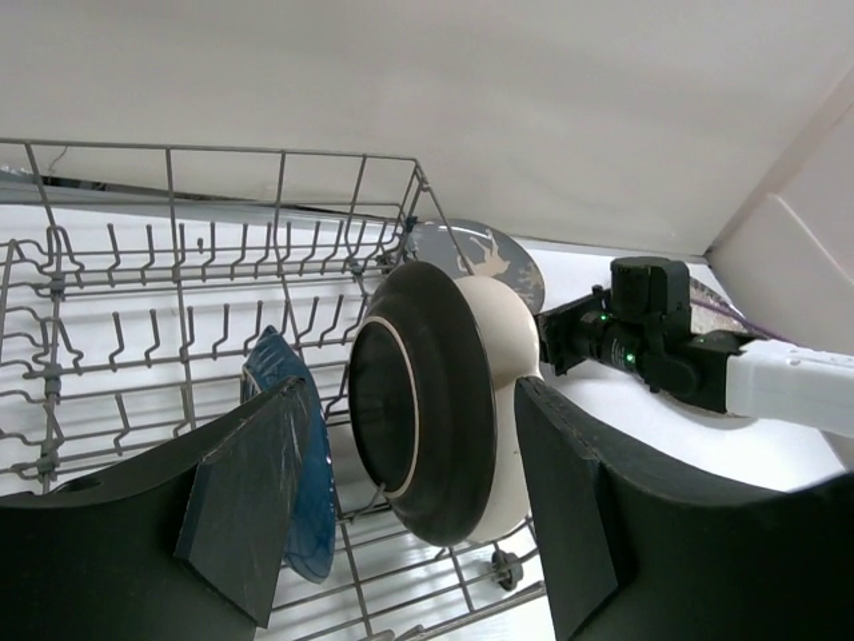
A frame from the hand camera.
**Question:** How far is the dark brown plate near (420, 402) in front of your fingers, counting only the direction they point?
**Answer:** 9.7cm

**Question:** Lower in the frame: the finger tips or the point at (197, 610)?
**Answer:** The point at (197, 610)

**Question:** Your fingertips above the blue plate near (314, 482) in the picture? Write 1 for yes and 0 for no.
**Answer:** 1

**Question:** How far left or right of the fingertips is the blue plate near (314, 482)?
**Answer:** Left: 7.0cm

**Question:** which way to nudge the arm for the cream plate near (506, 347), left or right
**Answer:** Right

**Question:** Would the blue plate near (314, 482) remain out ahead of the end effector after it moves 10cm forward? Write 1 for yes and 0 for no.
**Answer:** 0

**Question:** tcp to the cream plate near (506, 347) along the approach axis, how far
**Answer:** 13.5cm

